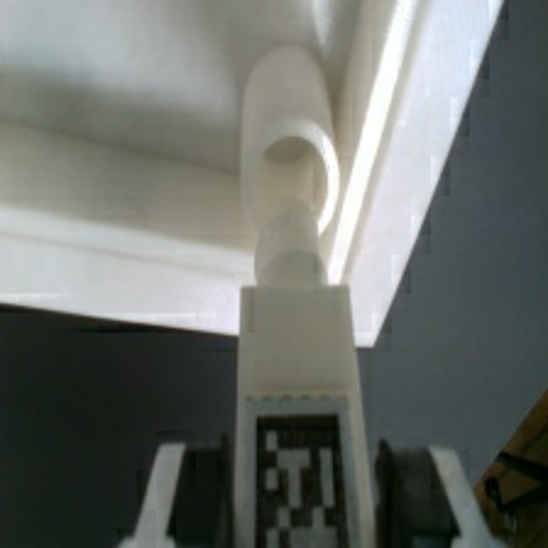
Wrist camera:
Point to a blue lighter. I can't see the blue lighter here.
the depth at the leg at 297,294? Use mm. 87 mm.
